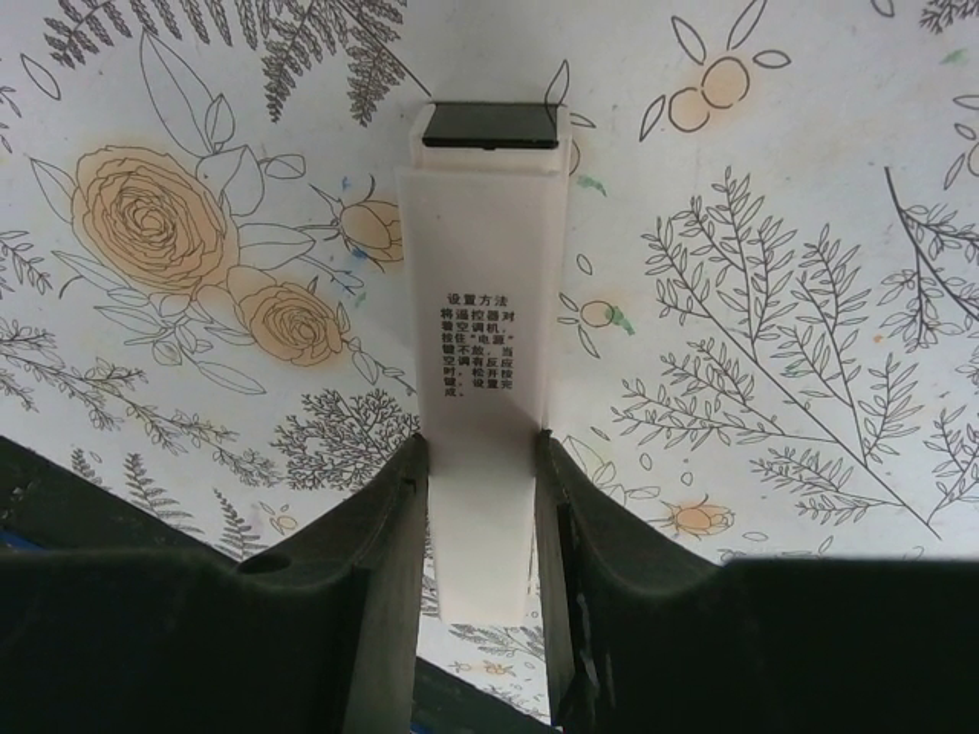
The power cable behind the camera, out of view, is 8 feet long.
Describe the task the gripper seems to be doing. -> Gripping a remote control
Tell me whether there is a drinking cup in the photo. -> No, there isn't.
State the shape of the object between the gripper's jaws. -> Long and rectangular
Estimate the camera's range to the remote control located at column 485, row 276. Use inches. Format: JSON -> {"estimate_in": 5}
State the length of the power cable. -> The power cable is 8 feet long.
